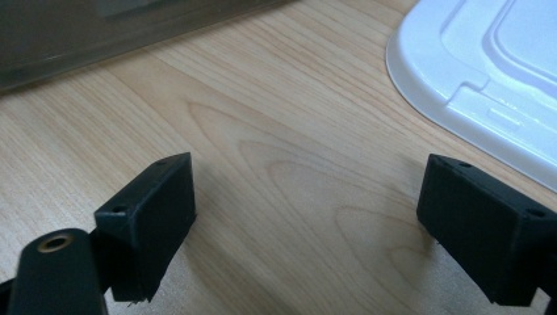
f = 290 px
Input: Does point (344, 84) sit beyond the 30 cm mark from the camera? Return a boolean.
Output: False
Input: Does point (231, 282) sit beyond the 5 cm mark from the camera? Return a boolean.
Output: True
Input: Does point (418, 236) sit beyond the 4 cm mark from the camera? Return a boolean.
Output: True
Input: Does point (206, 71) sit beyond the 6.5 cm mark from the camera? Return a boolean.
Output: True
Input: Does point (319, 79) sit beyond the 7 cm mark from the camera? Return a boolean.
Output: True
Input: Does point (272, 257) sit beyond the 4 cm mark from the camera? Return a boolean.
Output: True
